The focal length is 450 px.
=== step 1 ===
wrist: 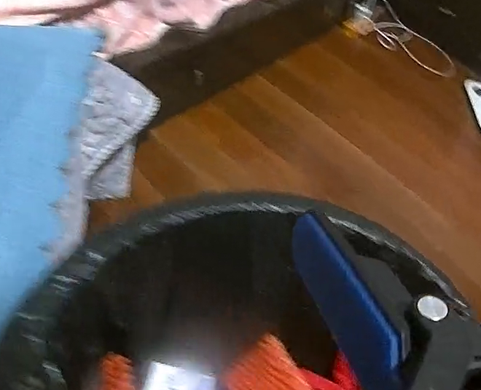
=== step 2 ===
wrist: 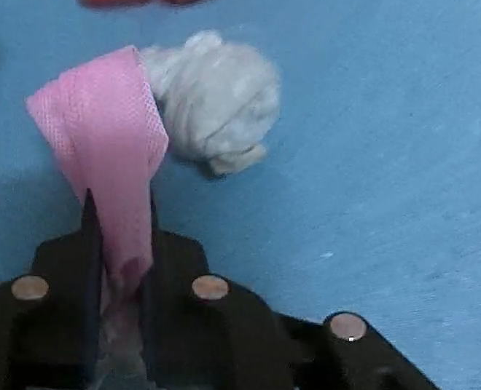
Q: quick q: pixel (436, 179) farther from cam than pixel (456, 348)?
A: yes
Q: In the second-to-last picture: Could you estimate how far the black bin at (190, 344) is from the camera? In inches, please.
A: around 14.5 inches
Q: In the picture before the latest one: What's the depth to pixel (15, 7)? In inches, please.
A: around 22.2 inches
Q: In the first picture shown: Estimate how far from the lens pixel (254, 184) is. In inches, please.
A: around 40.3 inches
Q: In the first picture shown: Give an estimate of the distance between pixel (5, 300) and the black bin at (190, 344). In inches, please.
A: around 6.4 inches
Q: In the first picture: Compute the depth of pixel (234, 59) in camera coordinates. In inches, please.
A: around 43.8 inches
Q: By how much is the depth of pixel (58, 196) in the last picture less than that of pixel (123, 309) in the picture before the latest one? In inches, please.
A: 5.5 inches
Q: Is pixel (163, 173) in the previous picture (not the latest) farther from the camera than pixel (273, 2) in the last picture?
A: yes
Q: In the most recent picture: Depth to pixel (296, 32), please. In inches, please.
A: around 8.6 inches
